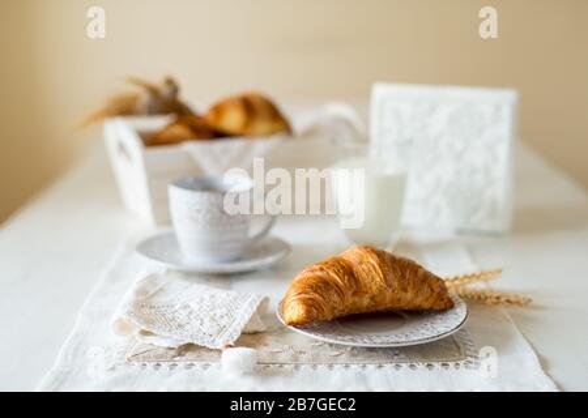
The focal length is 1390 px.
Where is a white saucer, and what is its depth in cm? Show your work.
Position in the image: (387, 327)
Opposite edges: (284, 324), (465, 320)
Apparent size = sqrt((465 - 284)^2 + (324 - 320)^2) = 181 px
Real size: about 15.4 cm
Distance from the camera = focal length * real size / apparent size = 1390 * 15.4 / 181 = 118.3 cm
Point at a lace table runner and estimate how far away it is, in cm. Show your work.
Position in the image: (294, 349)
Opposite edges: (67, 341), (533, 353)
Apparent size = sqrt((533 - 67)^2 + (353 - 341)^2) = 466 px
Real size: about 38.3 cm
Distance from the camera = focal length * real size / apparent size = 1390 * 38.3 / 466 = 114.2 cm
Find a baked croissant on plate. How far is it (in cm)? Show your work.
Position in the image: (362, 288)
Opposite edges: (284, 297), (442, 280)
Apparent size = sqrt((442 - 284)^2 + (297 - 280)^2) = 159 px
Real size: about 13.6 cm
Distance from the camera = focal length * real size / apparent size = 1390 * 13.6 / 159 = 118.9 cm
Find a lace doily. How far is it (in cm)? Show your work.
Position in the image: (312, 352)
Opposite edges: (127, 352), (477, 352)
Apparent size = 477 - 127 = 350 px
Real size: about 29.1 cm
Distance from the camera = focal length * real size / apparent size = 1390 * 29.1 / 350 = 115.6 cm
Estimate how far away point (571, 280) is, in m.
1.38
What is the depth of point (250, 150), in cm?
163.7
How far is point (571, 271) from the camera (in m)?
1.42
